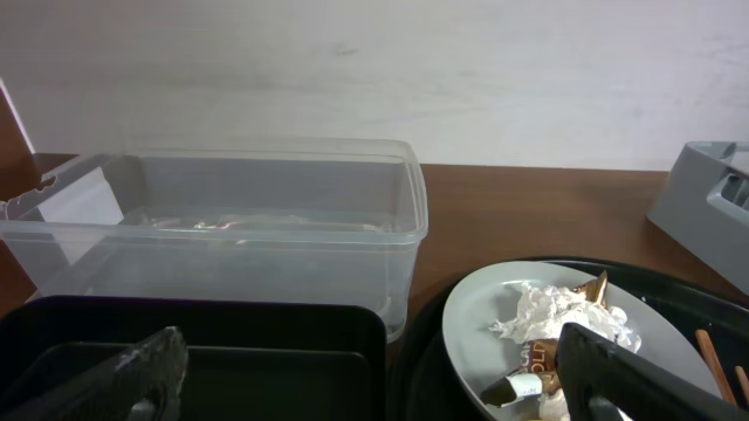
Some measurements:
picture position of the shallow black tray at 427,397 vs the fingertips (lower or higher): lower
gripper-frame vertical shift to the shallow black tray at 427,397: 16.1 centimetres down
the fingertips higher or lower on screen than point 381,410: higher
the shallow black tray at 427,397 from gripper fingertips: 19.9 centimetres
